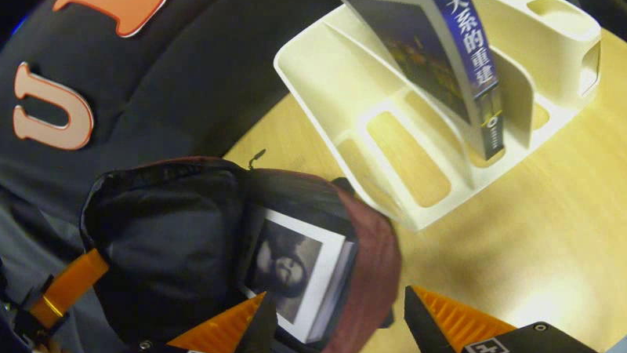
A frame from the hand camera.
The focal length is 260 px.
### camera to the spot at pixel (505, 336) distance pls
I need it in centimeters. Number only.
5.6

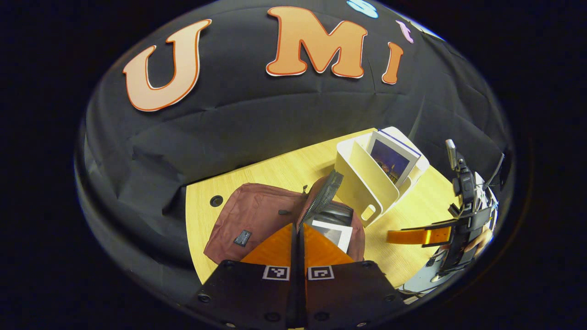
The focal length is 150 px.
### camera to the maroon schoolbag at (247, 215) distance pls
I need it in centimeters. Number only.
36.7

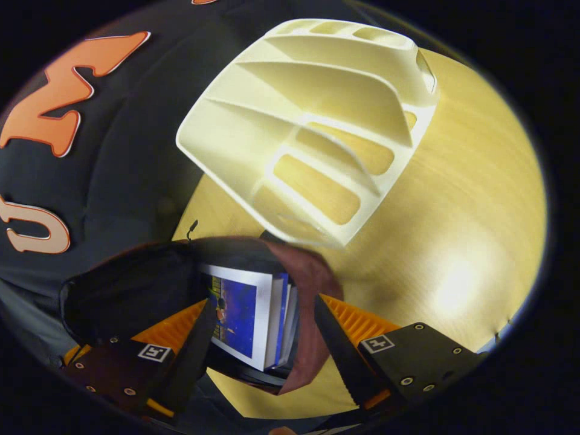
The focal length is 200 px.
### camera to the spot at pixel (348, 185) distance pls
I need it in centimeters. Number only.
25.1

